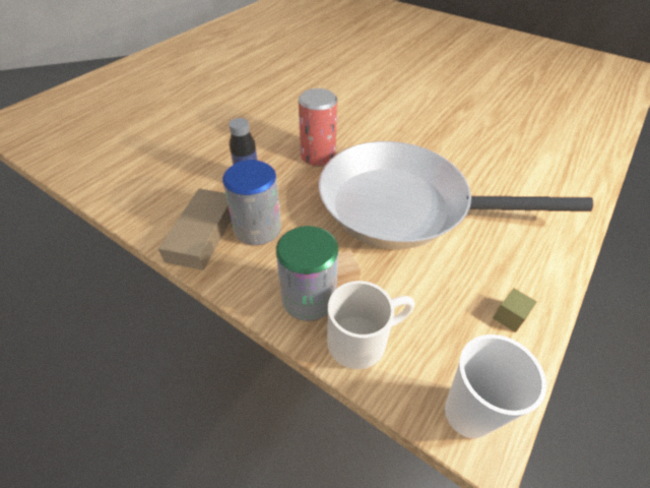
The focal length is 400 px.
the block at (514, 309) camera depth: 50.7 cm
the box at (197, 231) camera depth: 59.0 cm
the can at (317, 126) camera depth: 67.6 cm
